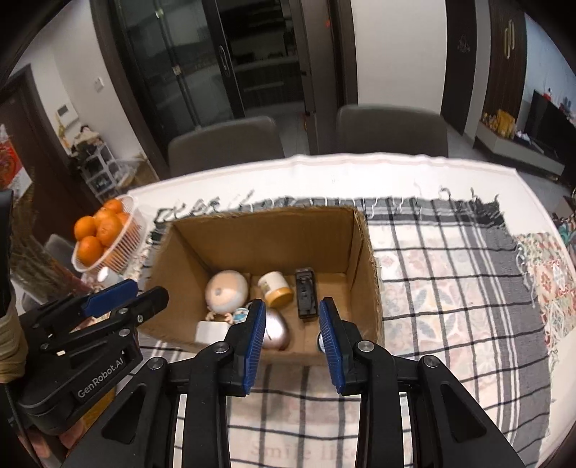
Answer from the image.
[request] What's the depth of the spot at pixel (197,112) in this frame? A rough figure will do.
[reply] ~1258 mm.
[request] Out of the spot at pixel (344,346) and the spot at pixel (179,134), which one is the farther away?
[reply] The spot at pixel (179,134).
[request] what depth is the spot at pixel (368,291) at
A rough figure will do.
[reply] ~191 mm.
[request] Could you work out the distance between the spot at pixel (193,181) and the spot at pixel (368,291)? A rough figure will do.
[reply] ~576 mm.
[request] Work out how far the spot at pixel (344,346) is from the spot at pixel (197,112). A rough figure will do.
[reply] ~1693 mm.
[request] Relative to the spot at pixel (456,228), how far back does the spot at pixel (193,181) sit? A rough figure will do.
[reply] ~223 mm.
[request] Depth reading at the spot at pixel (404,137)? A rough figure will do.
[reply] ~529 mm.
